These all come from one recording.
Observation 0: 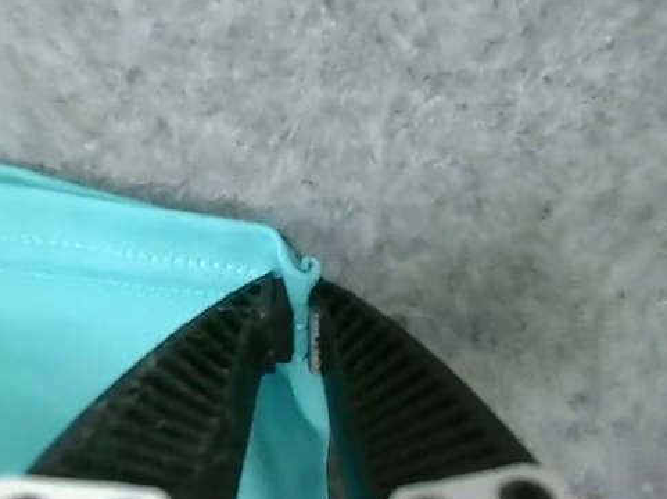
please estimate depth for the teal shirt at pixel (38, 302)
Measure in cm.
12.7 cm, roughly.
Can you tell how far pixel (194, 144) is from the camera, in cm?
It's roughly 11.9 cm from the lens.
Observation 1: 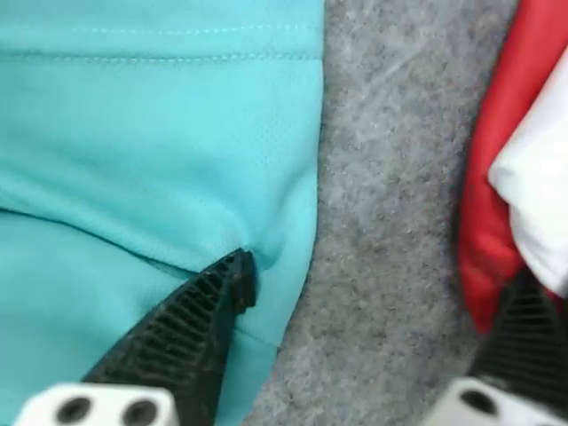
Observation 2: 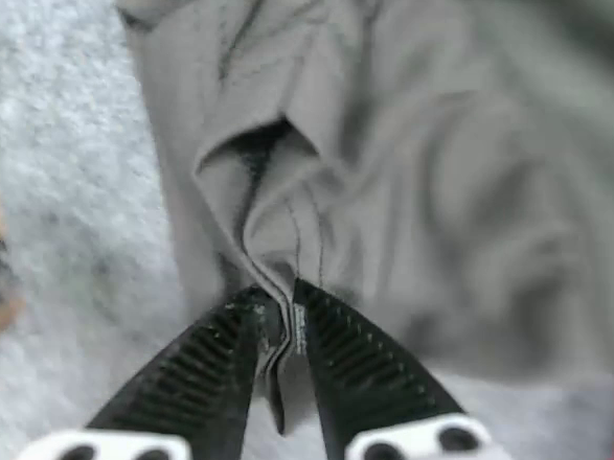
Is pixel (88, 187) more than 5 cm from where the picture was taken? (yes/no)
Yes
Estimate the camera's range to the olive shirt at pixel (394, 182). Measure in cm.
Maybe 12.6 cm.
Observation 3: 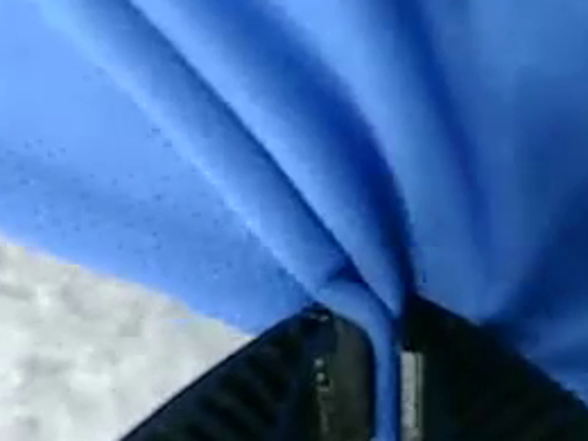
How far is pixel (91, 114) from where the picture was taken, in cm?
Depth: 10.6 cm.
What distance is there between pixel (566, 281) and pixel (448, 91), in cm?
Straight line: 2.7 cm.
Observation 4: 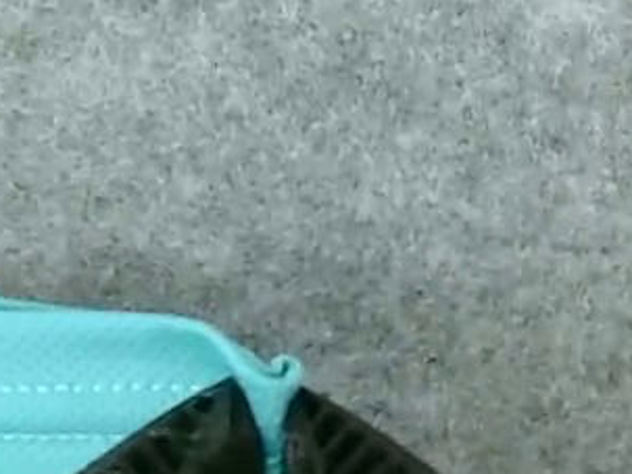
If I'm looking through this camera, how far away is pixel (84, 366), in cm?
14.4 cm or so.
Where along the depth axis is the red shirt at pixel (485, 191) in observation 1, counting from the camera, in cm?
Close to 11.1 cm.
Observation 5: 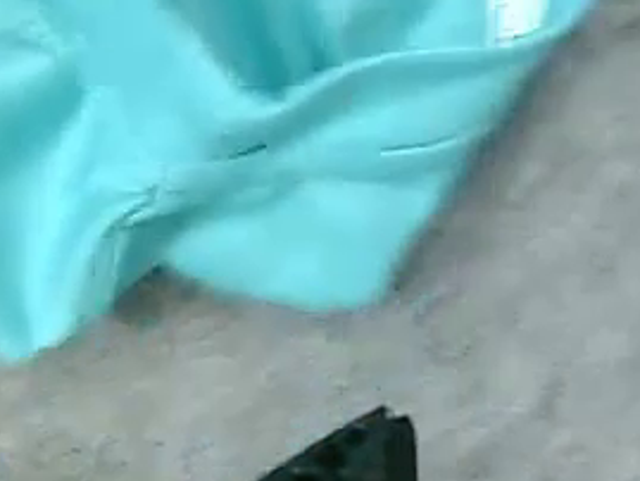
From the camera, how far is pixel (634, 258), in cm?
About 22.2 cm.
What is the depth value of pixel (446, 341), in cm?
Its depth is about 23.3 cm.
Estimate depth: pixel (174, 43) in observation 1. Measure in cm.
That's 10.8 cm.
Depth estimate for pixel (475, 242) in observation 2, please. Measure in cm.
It's about 13.3 cm away.
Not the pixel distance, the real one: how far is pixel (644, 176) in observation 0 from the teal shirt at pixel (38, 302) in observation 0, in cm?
12.1 cm
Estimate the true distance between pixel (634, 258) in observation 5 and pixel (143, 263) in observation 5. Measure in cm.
roughly 10.1 cm
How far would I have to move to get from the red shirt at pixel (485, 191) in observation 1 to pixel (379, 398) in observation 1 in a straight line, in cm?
About 8.5 cm apart.
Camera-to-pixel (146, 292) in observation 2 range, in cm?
13.6 cm from the camera.
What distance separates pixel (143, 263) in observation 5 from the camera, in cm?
Pixel (143, 263) in observation 5 sits about 22.5 cm away.
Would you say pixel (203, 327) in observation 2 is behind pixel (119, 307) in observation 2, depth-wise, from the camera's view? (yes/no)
No
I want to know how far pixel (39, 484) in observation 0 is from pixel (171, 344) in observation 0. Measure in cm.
3.2 cm or so.
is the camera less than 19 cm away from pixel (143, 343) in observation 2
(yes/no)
Yes
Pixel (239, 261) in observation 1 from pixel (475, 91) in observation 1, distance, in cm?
Around 9.1 cm, point to point.
